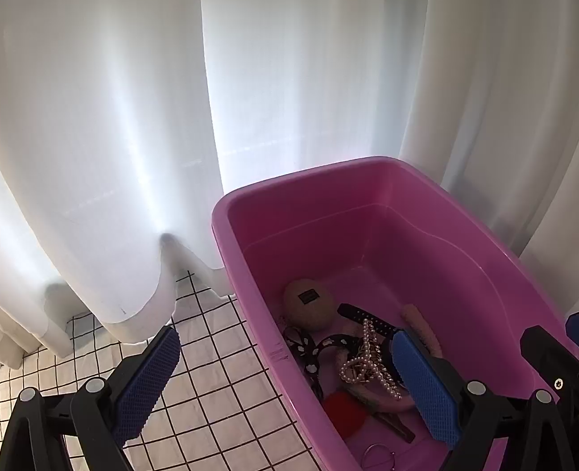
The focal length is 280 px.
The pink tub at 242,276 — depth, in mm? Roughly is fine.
approximately 198mm
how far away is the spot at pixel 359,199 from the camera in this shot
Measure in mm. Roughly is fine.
approximately 350mm
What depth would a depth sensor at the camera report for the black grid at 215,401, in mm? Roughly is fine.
approximately 286mm
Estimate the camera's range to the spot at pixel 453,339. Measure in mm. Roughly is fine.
approximately 304mm
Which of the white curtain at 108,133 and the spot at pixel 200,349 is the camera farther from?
the spot at pixel 200,349
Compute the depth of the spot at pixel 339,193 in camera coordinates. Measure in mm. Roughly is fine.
approximately 331mm
